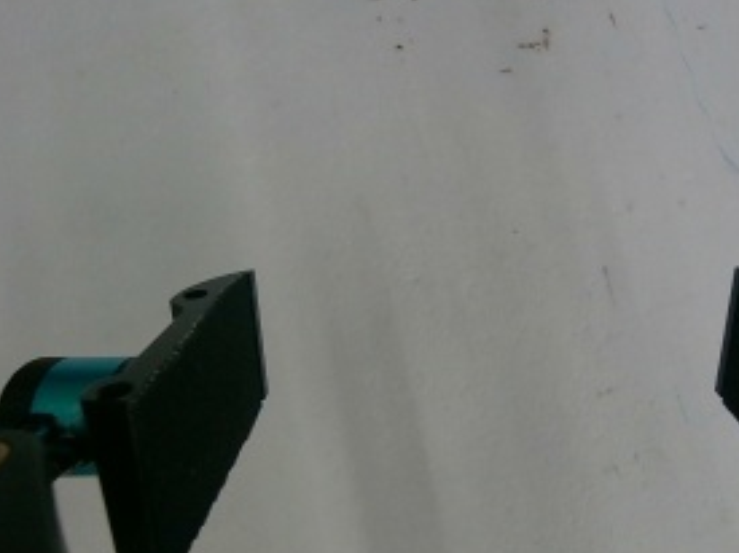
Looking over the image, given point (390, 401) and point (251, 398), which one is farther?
point (390, 401)

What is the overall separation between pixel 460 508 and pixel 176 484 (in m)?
0.143

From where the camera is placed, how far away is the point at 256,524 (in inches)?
7.63

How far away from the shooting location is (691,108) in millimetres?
221

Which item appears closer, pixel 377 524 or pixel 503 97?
pixel 377 524

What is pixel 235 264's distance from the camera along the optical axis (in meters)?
0.204

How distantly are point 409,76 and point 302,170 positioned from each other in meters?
0.054

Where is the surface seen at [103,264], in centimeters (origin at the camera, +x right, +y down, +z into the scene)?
(-8.7, -0.4, 20.2)

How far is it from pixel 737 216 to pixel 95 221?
0.237 metres

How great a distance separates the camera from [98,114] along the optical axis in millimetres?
208

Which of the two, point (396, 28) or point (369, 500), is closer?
point (369, 500)

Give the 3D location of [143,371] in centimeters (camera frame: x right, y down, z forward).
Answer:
(-2.7, 1.2, 7.5)

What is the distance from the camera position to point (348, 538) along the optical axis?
19.5cm

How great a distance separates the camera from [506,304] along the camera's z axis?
20.7cm

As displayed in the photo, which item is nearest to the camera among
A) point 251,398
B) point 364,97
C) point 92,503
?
point 251,398

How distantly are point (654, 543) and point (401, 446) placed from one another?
0.320 feet

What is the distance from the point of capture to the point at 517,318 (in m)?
0.207

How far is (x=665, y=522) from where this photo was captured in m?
0.201

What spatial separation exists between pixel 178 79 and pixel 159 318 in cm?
8.4

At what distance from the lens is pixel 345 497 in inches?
7.72

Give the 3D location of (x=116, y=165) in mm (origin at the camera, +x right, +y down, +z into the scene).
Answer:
(-85, -38, 206)

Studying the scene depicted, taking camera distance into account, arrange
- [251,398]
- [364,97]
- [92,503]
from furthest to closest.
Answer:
[364,97]
[92,503]
[251,398]

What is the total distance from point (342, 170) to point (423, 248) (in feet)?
0.131
